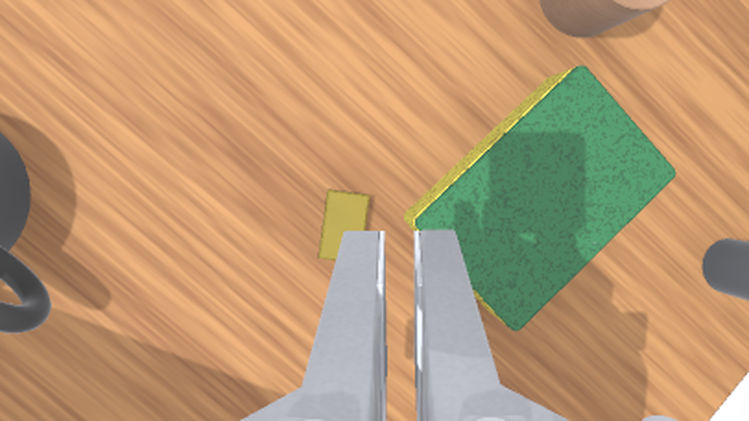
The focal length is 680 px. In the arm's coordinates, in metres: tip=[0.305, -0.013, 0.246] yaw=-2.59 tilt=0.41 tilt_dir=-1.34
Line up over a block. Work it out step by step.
Block: at (342, 218)
Spot straight below the gripper: (339, 213)
Gap right in the picture ≈ 0.001 m
Gap up in the picture ≈ -0.003 m
Picture right, in the arm's axes = (cos(yaw), sin(yaw)) = (cos(-2.59), sin(-2.59)) = (-0.852, -0.524)
Picture up, in the arm's axes = (-sin(yaw), cos(yaw)) = (0.524, -0.852)
Move = gap right × picture right + gap up × picture up = 0.001 × (-0.852, -0.524) + (-0.003) × (0.524, -0.852) = (-0.002, 0.002) m
Goal = tip + move = (0.305, -0.013) + (-0.002, 0.002) = (0.303, -0.011) m
Length of the move = √((-0.002)² + 0.002²) = 0.003 m
Lined up before the move (within 0.02 m)? 0.003 < 0.02, so yes
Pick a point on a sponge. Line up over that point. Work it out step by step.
Sponge: at (545, 192)
Spot straight below the gripper: (339, 213)
Gap right in the picture ≈ 0.084 m
Gap up in the picture ≈ 0.009 m
Picture right, in the arm's axes = (cos(yaw), sin(yaw)) = (cos(-2.59), sin(-2.59)) = (-0.852, -0.524)
Picture up, in the arm's axes = (-sin(yaw), cos(yaw)) = (0.524, -0.852)
Move = gap right × picture right + gap up × picture up = 0.084 × (-0.852, -0.524) + 0.009 × (0.524, -0.852) = (-0.067, -0.052) m
Goal = tip + move = (0.305, -0.013) + (-0.067, -0.052) = (0.238, -0.065) m
Length of the move = √((-0.067)² + (-0.052)²) = 0.085 m
Lined up before the move (within 0.02 m)? 0.085 ≥ 0.02, so no
